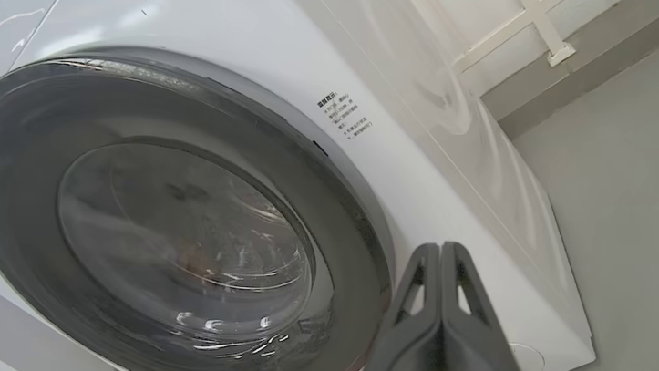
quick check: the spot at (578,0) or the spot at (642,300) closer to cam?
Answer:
the spot at (642,300)
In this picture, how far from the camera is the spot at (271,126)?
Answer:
381 millimeters
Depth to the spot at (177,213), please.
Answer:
546 millimeters
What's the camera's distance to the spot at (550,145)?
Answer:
946 millimeters
